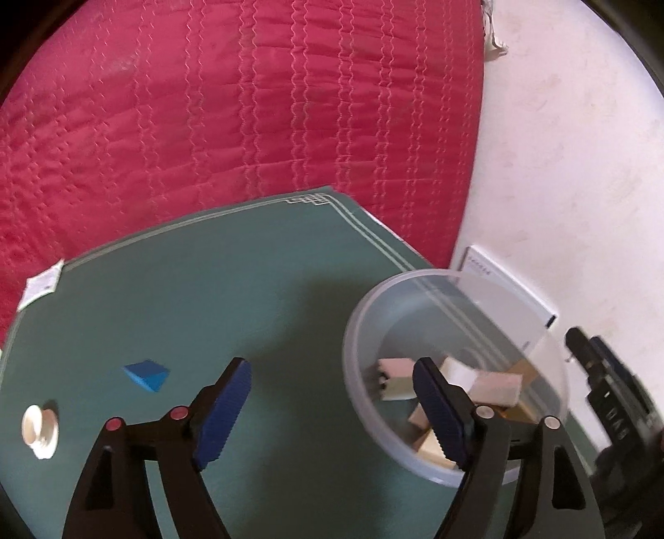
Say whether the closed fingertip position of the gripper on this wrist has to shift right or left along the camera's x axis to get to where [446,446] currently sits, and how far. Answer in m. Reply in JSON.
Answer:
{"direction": "right", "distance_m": 0.039}

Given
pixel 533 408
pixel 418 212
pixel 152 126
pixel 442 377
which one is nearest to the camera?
pixel 442 377

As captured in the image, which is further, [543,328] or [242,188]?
[242,188]

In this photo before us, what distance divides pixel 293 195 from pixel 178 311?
1.118 ft

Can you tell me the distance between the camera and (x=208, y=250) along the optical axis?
343mm

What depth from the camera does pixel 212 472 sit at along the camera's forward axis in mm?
137

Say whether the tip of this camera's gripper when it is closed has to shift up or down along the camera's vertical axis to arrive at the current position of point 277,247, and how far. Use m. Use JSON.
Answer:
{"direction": "up", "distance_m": 0.096}

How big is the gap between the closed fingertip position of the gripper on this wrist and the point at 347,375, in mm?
52

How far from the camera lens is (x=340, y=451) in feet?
0.527

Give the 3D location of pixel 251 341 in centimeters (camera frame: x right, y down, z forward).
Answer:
(-7.8, 4.8, 23.3)

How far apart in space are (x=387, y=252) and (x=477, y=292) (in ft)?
0.458

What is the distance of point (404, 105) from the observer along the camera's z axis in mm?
472

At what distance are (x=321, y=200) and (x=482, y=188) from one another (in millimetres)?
589

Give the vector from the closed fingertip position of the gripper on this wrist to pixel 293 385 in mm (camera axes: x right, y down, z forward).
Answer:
(-33, 44, 70)

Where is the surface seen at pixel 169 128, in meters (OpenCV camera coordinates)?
(-0.297, -0.294, 0.321)

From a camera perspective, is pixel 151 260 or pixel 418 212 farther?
pixel 418 212

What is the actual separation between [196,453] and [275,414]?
137 millimetres

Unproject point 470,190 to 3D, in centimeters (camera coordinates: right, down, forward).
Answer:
(47.4, -34.9, 74.1)

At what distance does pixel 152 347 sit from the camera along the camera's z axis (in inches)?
8.41

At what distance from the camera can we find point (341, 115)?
0.443 metres

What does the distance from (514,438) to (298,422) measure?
157 mm

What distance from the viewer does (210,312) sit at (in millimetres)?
256

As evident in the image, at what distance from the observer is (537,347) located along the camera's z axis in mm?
208

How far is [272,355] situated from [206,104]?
443 millimetres

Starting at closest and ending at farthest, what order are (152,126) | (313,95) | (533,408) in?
(533,408) → (152,126) → (313,95)

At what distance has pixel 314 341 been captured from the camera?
237mm
